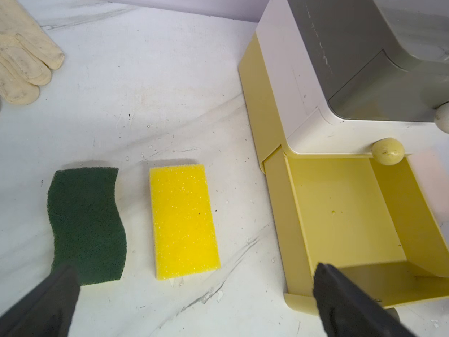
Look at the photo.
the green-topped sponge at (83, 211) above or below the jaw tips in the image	above
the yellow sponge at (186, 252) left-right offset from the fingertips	left by 1.3 cm
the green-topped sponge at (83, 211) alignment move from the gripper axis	left by 12.1 cm / down by 9.0 cm
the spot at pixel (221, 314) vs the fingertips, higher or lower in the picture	lower
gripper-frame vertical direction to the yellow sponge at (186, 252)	down
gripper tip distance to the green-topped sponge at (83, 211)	20.1 cm
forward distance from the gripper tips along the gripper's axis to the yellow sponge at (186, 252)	12.0 cm
